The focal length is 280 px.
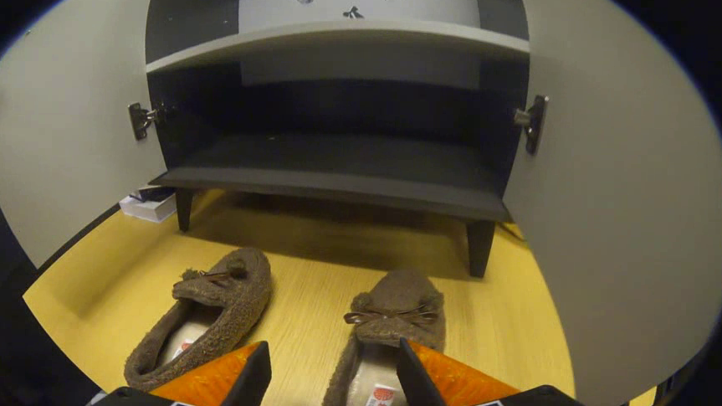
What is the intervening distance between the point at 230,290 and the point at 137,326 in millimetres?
157

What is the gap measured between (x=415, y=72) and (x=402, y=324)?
47.0 cm

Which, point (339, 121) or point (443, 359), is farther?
point (339, 121)

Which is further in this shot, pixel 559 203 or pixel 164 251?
pixel 164 251

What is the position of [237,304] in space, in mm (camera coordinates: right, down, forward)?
(-105, 96, 195)

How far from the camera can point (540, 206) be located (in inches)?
6.96

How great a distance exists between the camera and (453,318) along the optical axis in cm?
25.0

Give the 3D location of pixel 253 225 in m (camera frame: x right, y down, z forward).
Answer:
(-0.167, 0.038, 0.392)

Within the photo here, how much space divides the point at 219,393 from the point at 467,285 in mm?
296

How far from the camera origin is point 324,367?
192 millimetres

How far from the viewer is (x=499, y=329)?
0.765 feet

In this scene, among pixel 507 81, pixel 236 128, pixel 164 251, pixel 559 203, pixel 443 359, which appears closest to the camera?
pixel 443 359

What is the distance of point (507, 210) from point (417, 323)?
0.154m

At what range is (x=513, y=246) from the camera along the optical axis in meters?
0.372

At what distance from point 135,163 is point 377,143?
35.9 cm

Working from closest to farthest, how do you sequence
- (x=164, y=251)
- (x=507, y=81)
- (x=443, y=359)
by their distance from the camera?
(x=443, y=359) → (x=507, y=81) → (x=164, y=251)

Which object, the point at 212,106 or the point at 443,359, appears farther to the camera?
the point at 212,106

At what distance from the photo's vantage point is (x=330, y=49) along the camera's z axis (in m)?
0.440

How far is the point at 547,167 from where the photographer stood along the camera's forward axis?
0.167m

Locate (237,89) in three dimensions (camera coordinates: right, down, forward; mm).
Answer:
(-252, -283, 480)

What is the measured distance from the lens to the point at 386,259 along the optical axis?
0.336 m

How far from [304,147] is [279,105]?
21.6 cm

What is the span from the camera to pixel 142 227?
0.371m
